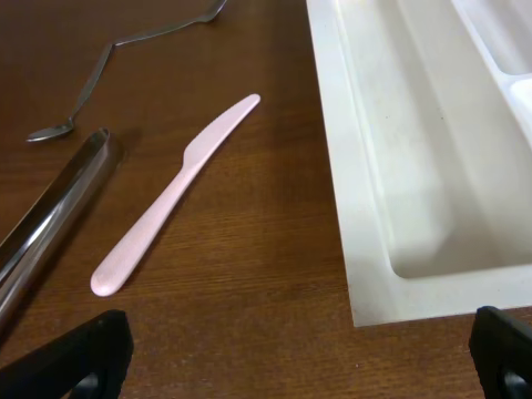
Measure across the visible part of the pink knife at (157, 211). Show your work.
Actual size: about 16.4 cm
Edges: (96, 294), (239, 102)
Apparent size = sqrt((239 - 96)^2 + (294 - 102)^2) = 239 px
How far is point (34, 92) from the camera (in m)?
0.335
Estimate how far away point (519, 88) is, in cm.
18.6
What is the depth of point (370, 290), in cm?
14.9
